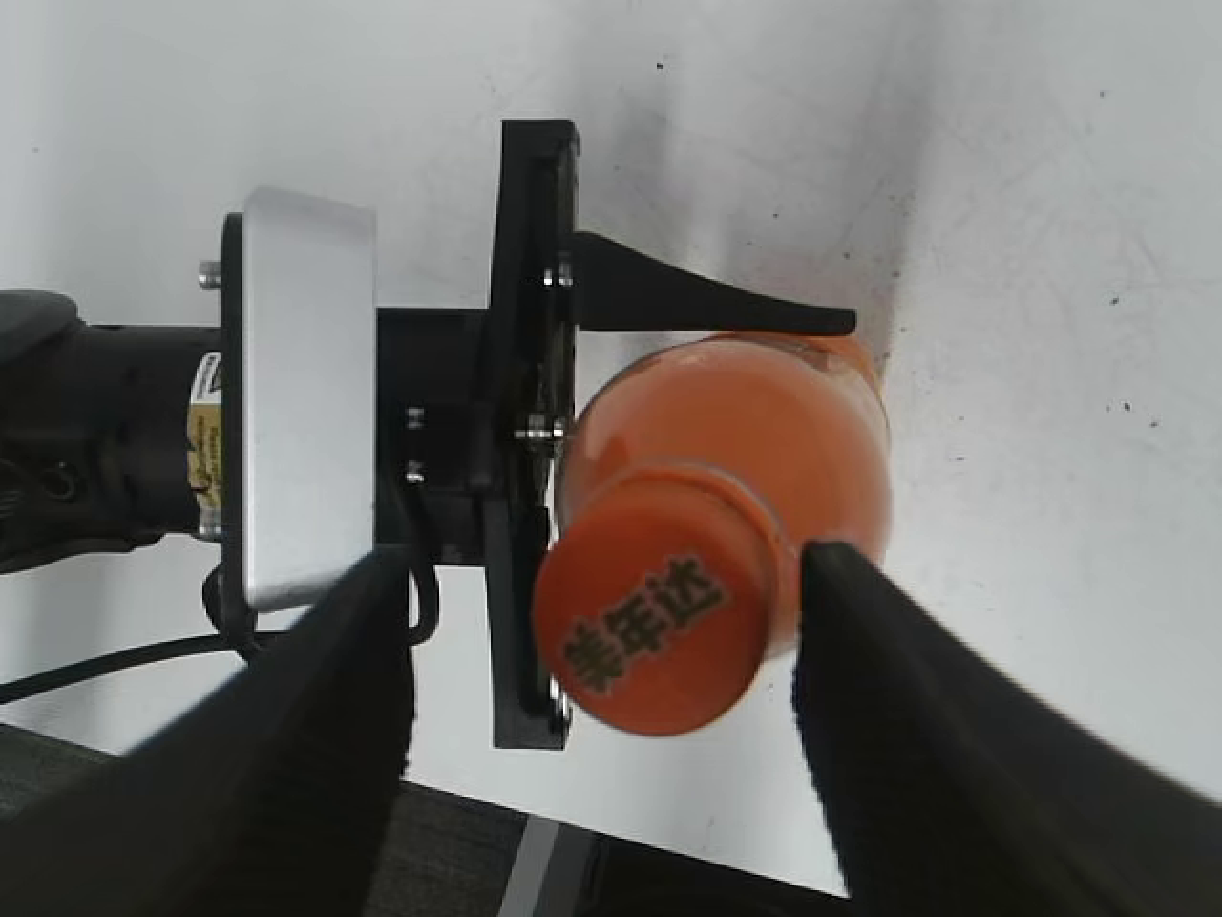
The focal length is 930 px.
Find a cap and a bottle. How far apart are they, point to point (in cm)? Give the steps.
Cap: at (655, 587), depth ≈ 11.1 cm
Bottle: at (732, 449), depth ≈ 14.9 cm
Difference in the image plane ≈ 2.1 cm
Depth difference = 14.9 - 11.1 = 3.8 cm
Total distance = sqrt(difference in the image plane^2 + depth difference^2) = sqrt(2.1^2 + 3.8^2) = 4.3 cm
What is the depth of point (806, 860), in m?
0.36
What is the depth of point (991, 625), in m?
0.33
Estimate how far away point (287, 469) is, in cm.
16.1
